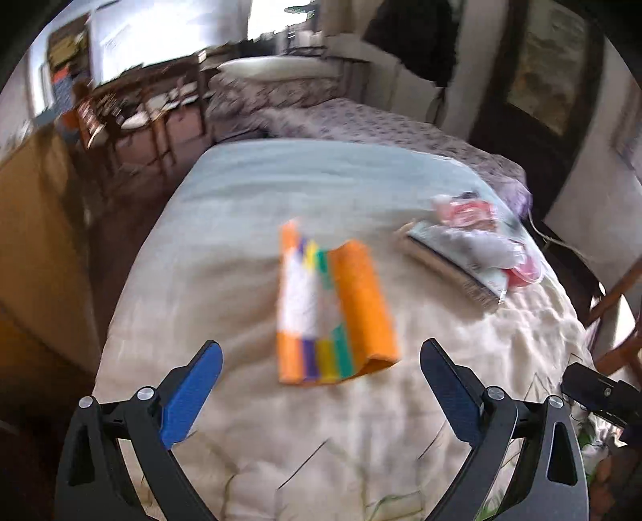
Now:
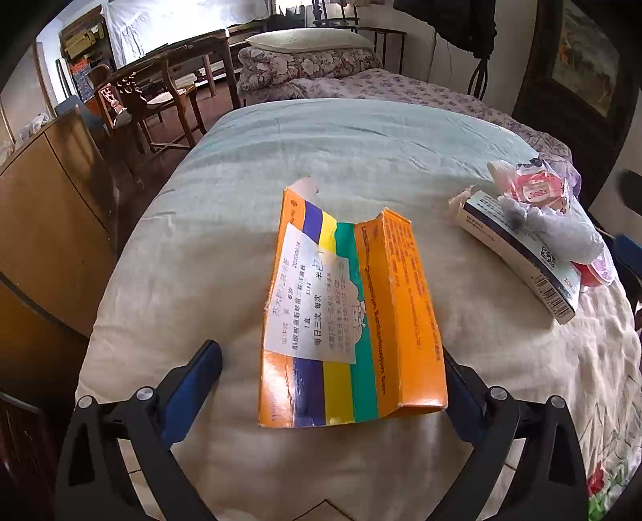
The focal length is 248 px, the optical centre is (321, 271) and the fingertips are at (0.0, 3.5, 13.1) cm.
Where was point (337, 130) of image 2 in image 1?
[310, 172]
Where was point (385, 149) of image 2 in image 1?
[349, 189]
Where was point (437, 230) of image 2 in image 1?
[387, 252]
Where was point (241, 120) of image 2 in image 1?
[229, 159]
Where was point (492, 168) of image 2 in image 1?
[433, 202]
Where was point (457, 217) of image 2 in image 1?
[401, 242]
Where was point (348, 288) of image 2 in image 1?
[325, 295]
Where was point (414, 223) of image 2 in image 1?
[370, 248]
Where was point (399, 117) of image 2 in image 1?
[361, 159]
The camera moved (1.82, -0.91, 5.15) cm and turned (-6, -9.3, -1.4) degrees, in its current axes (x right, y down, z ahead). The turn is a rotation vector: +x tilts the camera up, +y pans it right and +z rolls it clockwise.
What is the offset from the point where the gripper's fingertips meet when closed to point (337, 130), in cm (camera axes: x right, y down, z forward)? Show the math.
Same point in image 1: (310, 172)
Lens distortion: too large to triangulate
Estimated depth ≈ 21.6 cm
Right of the camera ≈ 1.6 cm
Down from the camera ≈ -14.0 cm
From the fingertips = (right, down, depth) - fingertips = (1.6, -14.0, 21.6) - (0.0, 3.5, 13.1) = (1.6, -17.5, 8.5) cm
If I closed now, would that point be between the fingertips? no
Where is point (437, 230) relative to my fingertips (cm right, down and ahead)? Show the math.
Same point in image 1: (387, 252)
Lens distortion: small
Without the rotation = (387, 252) rotated by (6, 9.3, 1.4) degrees = (435, 226)
Parallax in y = 226 - 230 = -4 px, too small to triangulate
Estimated depth ≈ 14.1 cm
Right of the camera ≈ 7.2 cm
Down from the camera ≈ -2.6 cm
From the fingertips = (right, down, depth) - fingertips = (7.2, -2.6, 14.1) - (0.0, 3.5, 13.1) = (7.2, -6.1, 1.0) cm
If I closed now, would that point be between the fingertips? no
